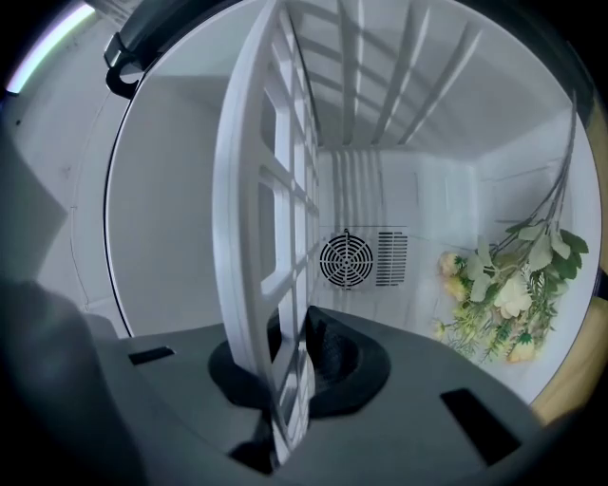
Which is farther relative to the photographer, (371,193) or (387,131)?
(371,193)

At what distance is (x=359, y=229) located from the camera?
0.646 ft

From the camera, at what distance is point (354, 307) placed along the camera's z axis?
21.2 cm

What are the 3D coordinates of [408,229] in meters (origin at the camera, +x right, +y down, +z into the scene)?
(0.156, -0.016, 0.191)

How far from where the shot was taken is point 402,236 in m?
0.192

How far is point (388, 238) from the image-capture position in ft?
0.639

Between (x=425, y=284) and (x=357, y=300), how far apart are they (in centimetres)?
12.3

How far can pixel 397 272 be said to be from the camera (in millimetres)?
198

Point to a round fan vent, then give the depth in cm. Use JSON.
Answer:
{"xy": [348, 258], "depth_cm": 20.1}

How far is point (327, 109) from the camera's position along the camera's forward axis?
0.113 meters

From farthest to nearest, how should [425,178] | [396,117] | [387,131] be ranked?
[425,178] → [387,131] → [396,117]

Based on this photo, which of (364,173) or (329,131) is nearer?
(329,131)

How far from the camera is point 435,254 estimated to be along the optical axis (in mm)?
189

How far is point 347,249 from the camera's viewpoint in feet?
0.655

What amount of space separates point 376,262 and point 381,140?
175mm

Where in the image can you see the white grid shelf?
(266,190)

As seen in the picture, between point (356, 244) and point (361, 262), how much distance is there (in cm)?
2.8

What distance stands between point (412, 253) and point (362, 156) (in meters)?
0.168

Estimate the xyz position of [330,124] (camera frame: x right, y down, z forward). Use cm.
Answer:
(3.0, -13.7, 14.4)
